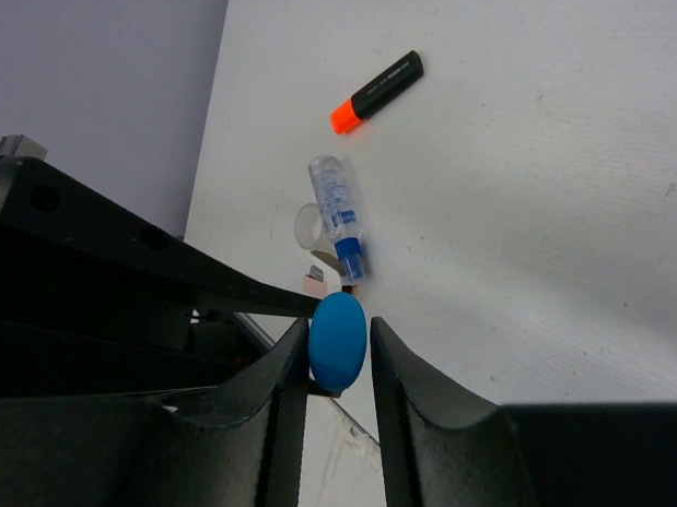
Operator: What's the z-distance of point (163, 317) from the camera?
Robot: 170mm
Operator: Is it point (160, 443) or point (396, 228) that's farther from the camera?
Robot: point (396, 228)
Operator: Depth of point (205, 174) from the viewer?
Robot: 687mm
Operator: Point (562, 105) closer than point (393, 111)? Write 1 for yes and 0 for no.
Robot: 1
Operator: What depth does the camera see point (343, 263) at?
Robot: 397mm
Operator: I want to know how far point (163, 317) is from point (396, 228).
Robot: 245mm
